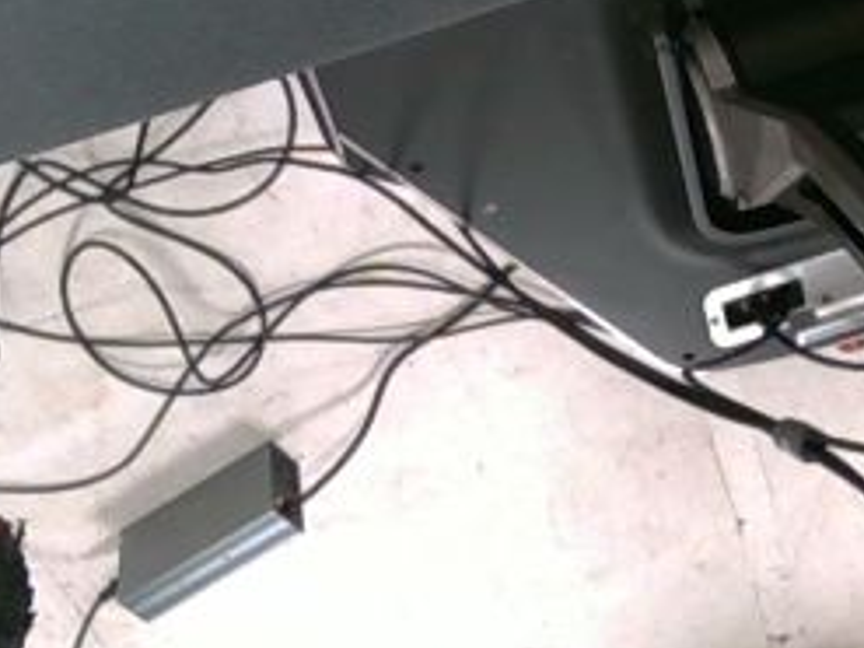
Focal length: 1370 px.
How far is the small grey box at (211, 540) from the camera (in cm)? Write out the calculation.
Real size ≈ 10.0 cm
Edges: (182, 492), (229, 570)
Size in pixels = √((229 - 182)² + (570 - 492)²) = 91 px
Distance from the camera = focal length × real size / size in pixels = 1370 × 10.0 / 91 = 150.5 cm
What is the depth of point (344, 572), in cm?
157.6
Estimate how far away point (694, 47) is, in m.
0.850
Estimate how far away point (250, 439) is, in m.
1.432
